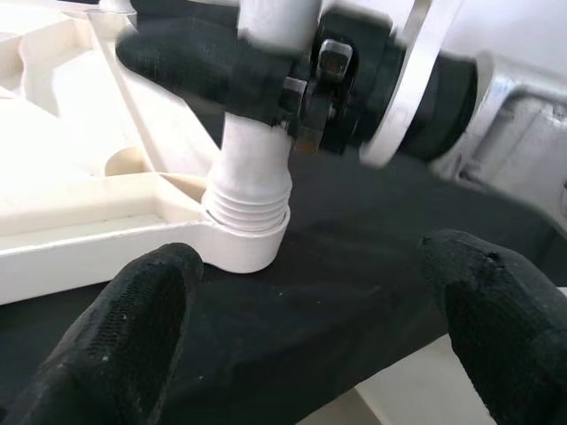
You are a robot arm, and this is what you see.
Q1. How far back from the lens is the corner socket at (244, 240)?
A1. Around 22.7 centimeters.

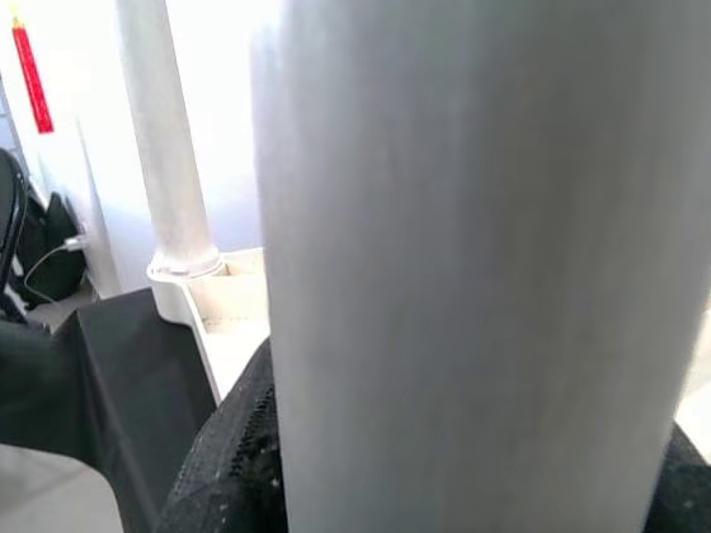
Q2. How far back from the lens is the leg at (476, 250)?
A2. Around 4.4 centimeters.

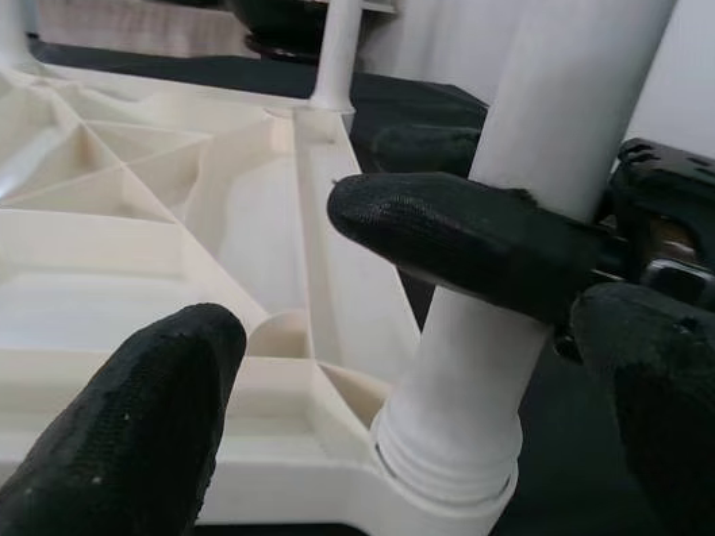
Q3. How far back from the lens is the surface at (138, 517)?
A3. Around 6.4 centimeters.

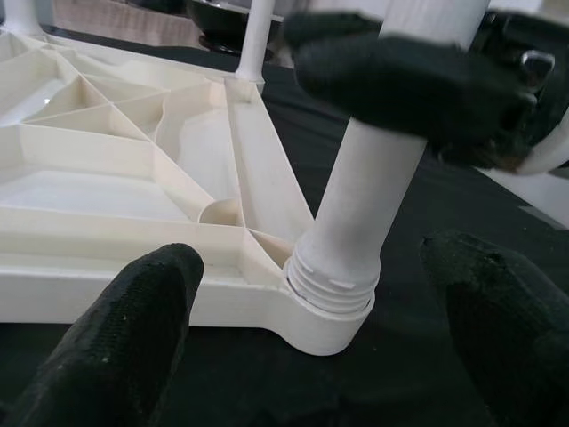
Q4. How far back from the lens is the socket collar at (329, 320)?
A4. Around 20.4 centimeters.

